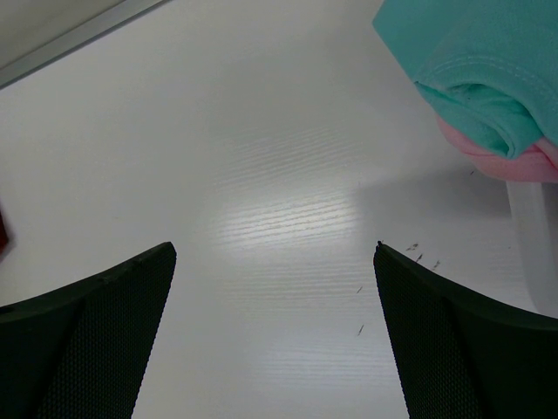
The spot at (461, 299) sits 3.4 inches from the camera.
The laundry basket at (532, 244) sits 6.4 inches from the camera.
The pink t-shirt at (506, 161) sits 6.1 inches from the camera.
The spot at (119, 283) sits 4.0 inches from the camera.
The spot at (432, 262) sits 11.0 inches from the camera.
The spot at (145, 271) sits 4.7 inches from the camera.
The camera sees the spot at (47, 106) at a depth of 17.6 inches.
